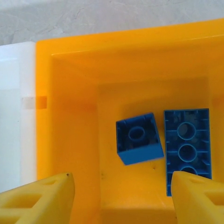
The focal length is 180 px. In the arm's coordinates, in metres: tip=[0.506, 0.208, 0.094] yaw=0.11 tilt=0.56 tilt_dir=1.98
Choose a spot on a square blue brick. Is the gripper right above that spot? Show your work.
Square blue brick: at (138, 138)
Spot straight below the gripper: (132, 165)
Gap right in the picture ≈ 0.005 m
Gap up in the picture ≈ 0.020 m
Picture right, in the arm's axes = (cos(yaw), sin(yaw)) = (cos(0.11), sin(0.11)) = (0.994, 0.110)
Picture up, in the arm's axes = (-sin(yaw), cos(yaw)) = (-0.110, 0.994)
Move = gap right * picture right + gap up * picture up = 0.005 * (0.994, 0.110) + 0.020 * (-0.110, 0.994) = (0.003, 0.020) m
Target = tip + move = (0.506, 0.208) + (0.003, 0.020) = (0.509, 0.228) m
Distance to move = sqrt(0.003^2 + 0.020^2) = 0.02022 m
Lined up (within 0.02 m)? 0.02022 >= 0.02, so no
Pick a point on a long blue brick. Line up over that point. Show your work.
Long blue brick: at (187, 140)
Spot straight below the gripper: (132, 165)
Gap right in the picture ≈ 0.040 m
Gap up in the picture ≈ 0.018 m
Picture right, in the arm's axes = (cos(yaw), sin(yaw)) = (cos(0.11), sin(0.11)) = (0.994, 0.110)
Picture up, in the arm's axes = (-sin(yaw), cos(yaw)) = (-0.110, 0.994)
Move = gap right * picture right + gap up * picture up = 0.040 * (0.994, 0.110) + 0.018 * (-0.110, 0.994) = (0.038, 0.022) m
Target = tip + move = (0.506, 0.208) + (0.038, 0.022) = (0.544, 0.230) m
Distance to move = sqrt(0.038^2 + 0.022^2) = 0.044 m
Lined up before moving (within 0.02 m)? 0.044 >= 0.02, so no
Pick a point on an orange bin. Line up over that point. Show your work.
Orange bin: at (75, 93)
Spot straight below the gripper: (132, 165)
Gap right in the picture ≈ -0.035 m
Gap up in the picture ≈ 0.051 m
Picture right, in the arm's axes = (cos(yaw), sin(yaw)) = (cos(0.11), sin(0.11)) = (0.994, 0.110)
Picture up, in the arm's axes = (-sin(yaw), cos(yaw)) = (-0.110, 0.994)
Move = gap right * picture right + gap up * picture up = -0.035 * (0.994, 0.110) + 0.051 * (-0.110, 0.994) = (-0.040, 0.047) m
Target = tip + move = (0.506, 0.208) + (-0.040, 0.047) = (0.466, 0.255) m
Distance to move = sqrt((-0.040)^2 + 0.047^2) = 0.062 m
Lined up before moving (within 0.02 m)? 0.062 >= 0.02, so no
